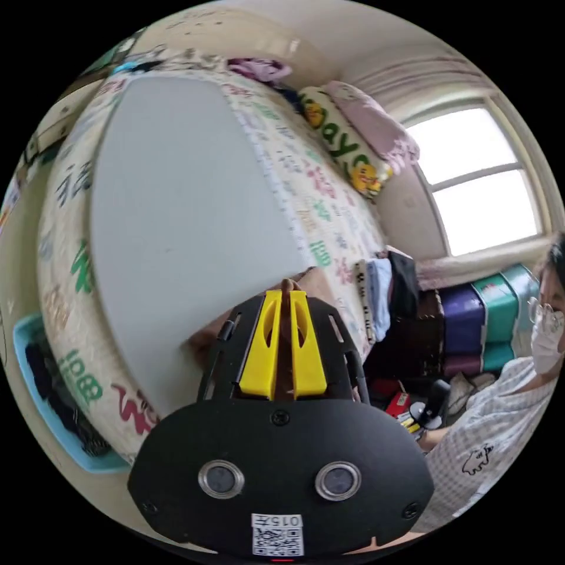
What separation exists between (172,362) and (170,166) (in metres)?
0.376

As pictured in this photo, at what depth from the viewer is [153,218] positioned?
0.210 metres

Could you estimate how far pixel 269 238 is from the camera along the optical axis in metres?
0.374

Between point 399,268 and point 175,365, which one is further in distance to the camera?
point 399,268

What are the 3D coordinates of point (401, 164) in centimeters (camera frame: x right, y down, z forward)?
(83.9, -89.1, 80.1)

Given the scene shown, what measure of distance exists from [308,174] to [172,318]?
27.46 inches

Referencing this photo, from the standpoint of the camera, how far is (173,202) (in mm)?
236

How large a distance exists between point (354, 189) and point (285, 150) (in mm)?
696

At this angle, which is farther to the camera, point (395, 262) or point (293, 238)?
point (395, 262)

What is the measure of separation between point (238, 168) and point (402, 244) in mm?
1556

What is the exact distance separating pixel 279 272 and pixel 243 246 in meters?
0.097

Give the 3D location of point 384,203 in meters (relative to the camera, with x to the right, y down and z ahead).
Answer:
(0.929, -0.788, 1.258)

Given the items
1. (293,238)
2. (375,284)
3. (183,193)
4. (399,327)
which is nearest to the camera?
(183,193)

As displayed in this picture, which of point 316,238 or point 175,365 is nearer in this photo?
point 175,365

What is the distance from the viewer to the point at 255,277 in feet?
1.071

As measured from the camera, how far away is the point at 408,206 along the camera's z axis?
1.122 m

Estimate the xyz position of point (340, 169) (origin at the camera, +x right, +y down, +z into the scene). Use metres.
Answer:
(0.381, -0.811, 0.914)

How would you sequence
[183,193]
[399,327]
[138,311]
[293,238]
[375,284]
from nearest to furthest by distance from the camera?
[138,311] → [183,193] → [293,238] → [375,284] → [399,327]

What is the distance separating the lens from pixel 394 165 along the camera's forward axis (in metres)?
0.786

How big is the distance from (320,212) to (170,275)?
539mm

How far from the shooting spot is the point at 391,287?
0.788m

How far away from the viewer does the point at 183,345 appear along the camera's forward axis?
8.49 inches

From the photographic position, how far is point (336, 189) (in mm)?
756
